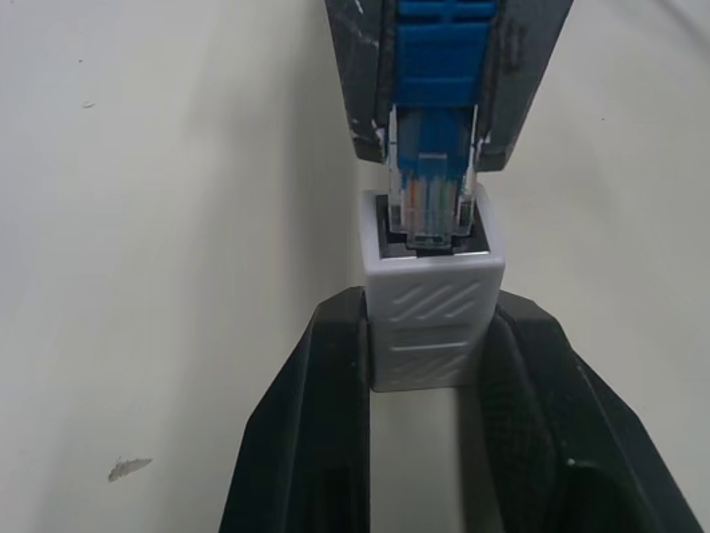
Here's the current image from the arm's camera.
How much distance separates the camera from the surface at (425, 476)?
Roughly 89 mm.
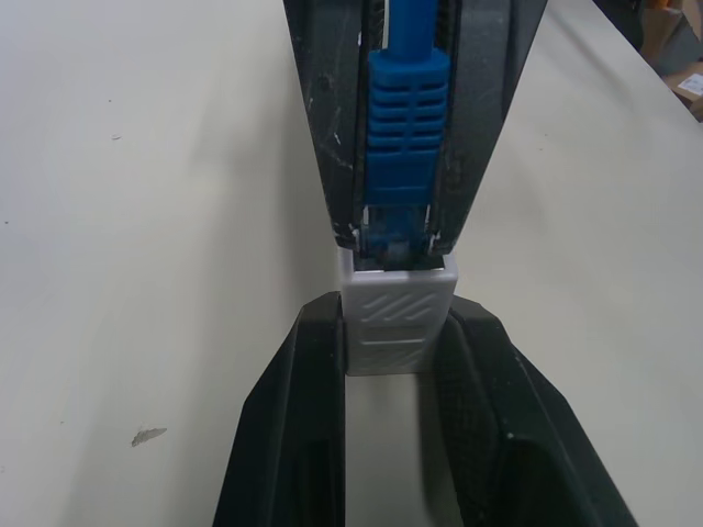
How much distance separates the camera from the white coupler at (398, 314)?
Roughly 77 mm.
